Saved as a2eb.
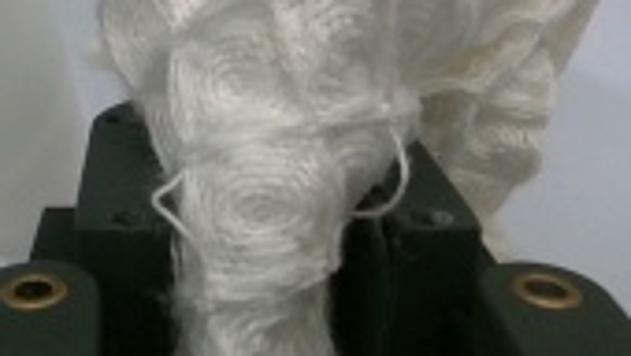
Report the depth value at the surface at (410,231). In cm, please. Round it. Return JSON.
{"answer_cm": 8}
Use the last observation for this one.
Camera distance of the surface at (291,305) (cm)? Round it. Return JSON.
{"answer_cm": 8}
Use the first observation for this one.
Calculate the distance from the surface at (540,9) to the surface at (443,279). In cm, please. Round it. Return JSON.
{"answer_cm": 4}
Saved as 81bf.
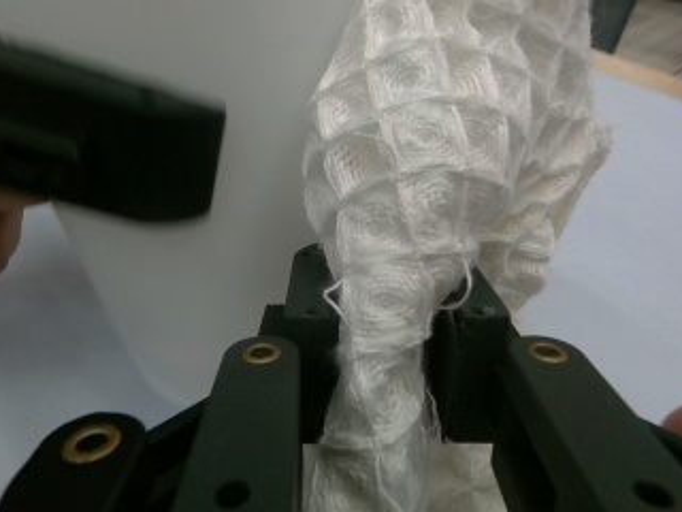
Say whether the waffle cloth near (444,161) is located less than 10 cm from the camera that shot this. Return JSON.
{"answer": true}
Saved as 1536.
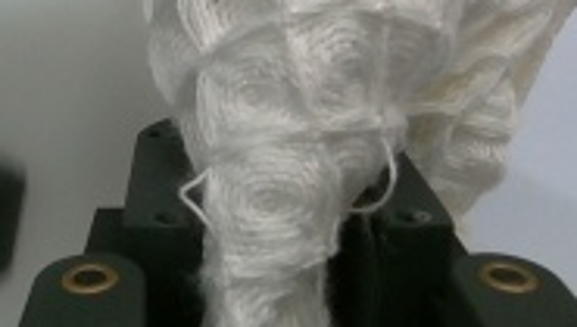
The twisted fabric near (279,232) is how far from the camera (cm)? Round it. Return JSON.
{"answer_cm": 7}
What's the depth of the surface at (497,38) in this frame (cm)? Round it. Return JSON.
{"answer_cm": 10}
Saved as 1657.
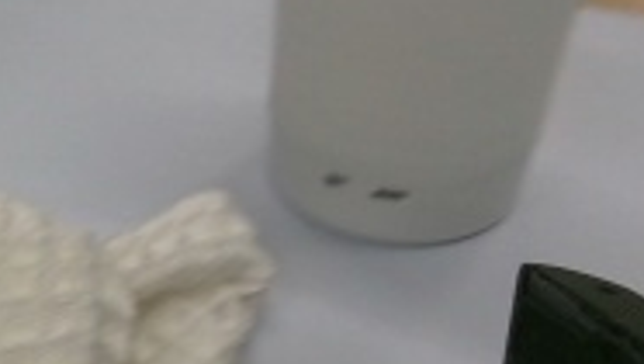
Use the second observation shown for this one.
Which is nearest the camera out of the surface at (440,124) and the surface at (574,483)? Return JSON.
{"answer": "surface at (574,483)"}
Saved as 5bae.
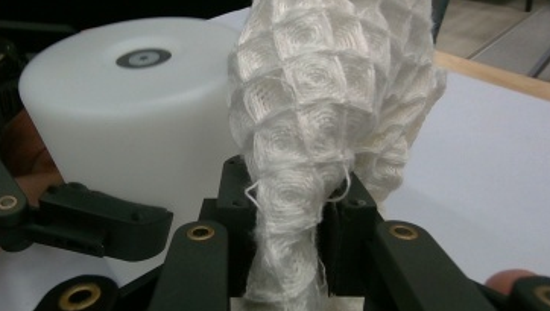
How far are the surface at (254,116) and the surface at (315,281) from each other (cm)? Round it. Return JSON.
{"answer_cm": 4}
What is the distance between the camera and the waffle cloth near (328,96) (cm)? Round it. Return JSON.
{"answer_cm": 7}
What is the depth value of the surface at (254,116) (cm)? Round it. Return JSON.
{"answer_cm": 8}
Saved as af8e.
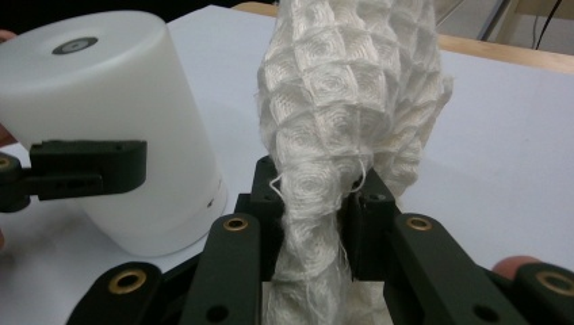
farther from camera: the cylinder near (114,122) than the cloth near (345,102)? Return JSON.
{"answer": true}
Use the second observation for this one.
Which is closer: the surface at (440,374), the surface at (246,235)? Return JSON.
{"answer": "surface at (440,374)"}
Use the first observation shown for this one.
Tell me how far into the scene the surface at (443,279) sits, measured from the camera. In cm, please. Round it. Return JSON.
{"answer_cm": 8}
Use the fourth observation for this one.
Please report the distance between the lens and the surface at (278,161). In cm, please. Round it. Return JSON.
{"answer_cm": 25}
